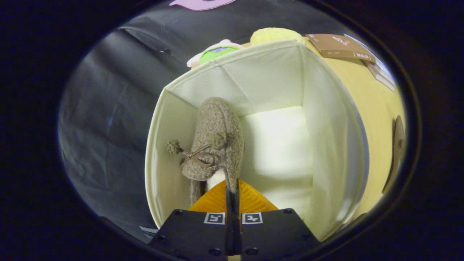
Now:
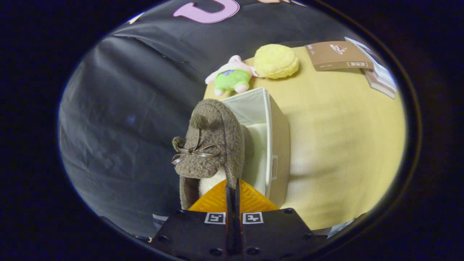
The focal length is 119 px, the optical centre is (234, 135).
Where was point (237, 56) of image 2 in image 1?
[228, 40]
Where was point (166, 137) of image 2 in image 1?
[138, 138]
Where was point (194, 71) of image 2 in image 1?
[172, 60]
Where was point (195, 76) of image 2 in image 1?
[174, 66]
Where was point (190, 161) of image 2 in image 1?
moved
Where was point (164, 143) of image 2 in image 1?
[136, 145]
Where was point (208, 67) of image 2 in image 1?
[189, 56]
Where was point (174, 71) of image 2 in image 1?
[152, 59]
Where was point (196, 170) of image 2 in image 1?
moved
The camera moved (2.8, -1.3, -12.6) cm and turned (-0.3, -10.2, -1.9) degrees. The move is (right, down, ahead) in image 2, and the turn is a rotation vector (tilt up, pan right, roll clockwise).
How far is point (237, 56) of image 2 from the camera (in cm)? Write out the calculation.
In image 1: (228, 40)
Lens distortion: too large to triangulate
Depth ≈ 46.2 cm
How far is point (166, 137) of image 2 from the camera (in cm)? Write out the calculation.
In image 1: (138, 138)
Lens distortion: too large to triangulate
Depth ≈ 64.1 cm
